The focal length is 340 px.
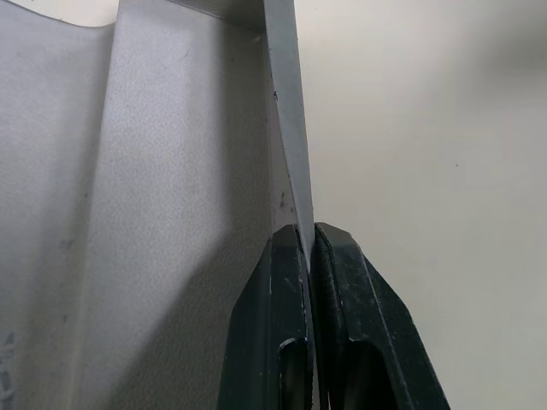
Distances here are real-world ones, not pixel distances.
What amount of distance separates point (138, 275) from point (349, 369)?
0.187ft

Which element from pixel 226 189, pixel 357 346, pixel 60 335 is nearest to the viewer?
pixel 357 346

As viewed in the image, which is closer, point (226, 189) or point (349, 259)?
point (349, 259)

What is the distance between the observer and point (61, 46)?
0.120m

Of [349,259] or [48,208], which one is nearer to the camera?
[349,259]

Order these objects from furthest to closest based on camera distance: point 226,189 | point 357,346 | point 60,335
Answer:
point 226,189, point 60,335, point 357,346

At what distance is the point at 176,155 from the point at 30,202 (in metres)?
0.044

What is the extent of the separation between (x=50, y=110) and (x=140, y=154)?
0.122 feet

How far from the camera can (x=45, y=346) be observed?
7.9 cm

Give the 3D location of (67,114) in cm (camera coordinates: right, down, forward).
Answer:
(-7.0, -3.1, 11.2)

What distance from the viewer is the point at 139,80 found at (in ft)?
0.379

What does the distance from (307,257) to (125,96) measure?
0.272 feet

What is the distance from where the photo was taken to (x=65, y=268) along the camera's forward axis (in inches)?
3.51

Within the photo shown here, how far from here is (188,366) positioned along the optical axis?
0.269 ft

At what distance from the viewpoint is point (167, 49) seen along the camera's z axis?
0.124 meters

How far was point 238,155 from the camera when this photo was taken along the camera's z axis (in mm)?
115

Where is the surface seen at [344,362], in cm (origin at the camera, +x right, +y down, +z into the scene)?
(1.3, 2.8, 6.0)

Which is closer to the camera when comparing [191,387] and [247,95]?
[191,387]

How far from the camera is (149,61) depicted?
12.0 centimetres

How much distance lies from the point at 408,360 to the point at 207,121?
95 millimetres

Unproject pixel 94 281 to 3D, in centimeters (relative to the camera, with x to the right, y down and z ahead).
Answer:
(-4.5, 1.9, 8.4)

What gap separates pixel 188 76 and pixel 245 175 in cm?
4.5

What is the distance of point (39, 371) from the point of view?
76mm
